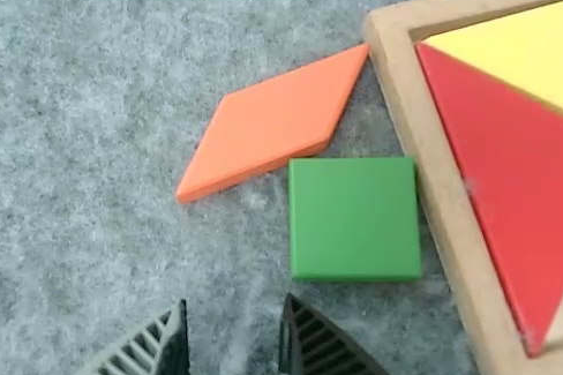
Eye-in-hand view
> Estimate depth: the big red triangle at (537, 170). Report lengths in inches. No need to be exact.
Estimated at 6 in.
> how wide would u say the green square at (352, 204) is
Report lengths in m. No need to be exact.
Probably around 0.03 m.
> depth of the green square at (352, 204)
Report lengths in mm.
144 mm or so.
